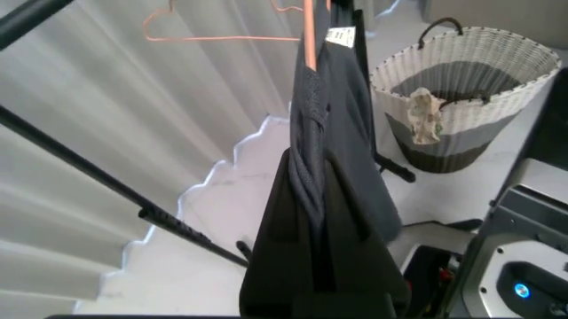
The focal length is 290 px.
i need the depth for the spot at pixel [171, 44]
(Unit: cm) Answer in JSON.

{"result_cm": 111.2}

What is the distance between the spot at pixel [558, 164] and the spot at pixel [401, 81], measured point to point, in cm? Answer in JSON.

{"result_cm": 81.5}

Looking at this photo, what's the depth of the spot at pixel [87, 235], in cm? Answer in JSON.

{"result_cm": 129.7}

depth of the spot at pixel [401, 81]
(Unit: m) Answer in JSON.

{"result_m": 1.168}

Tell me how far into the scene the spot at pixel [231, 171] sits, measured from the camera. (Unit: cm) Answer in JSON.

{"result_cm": 158.3}

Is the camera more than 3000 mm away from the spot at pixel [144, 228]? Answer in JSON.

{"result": false}

